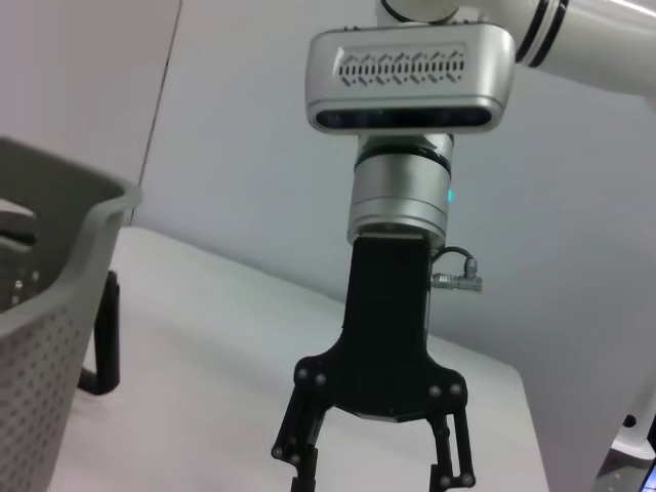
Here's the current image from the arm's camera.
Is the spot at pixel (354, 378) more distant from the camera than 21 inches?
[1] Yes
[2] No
2
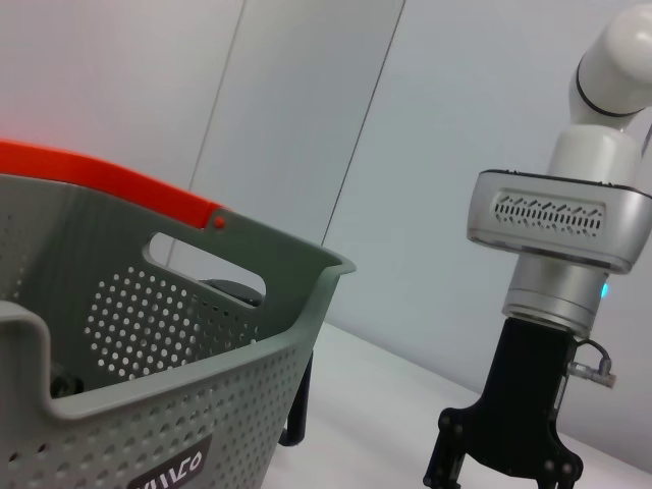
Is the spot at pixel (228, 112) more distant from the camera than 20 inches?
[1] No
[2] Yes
2
